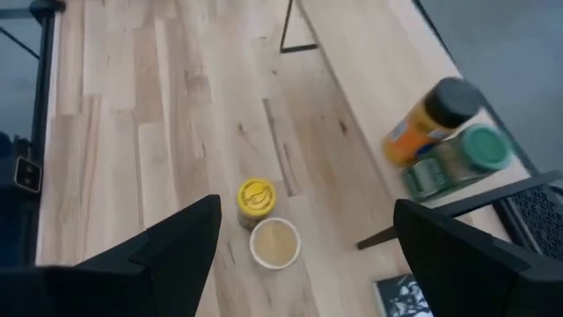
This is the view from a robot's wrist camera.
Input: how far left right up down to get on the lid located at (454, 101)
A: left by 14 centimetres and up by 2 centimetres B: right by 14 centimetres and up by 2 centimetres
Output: B
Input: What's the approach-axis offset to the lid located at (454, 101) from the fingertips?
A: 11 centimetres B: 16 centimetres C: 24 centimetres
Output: B
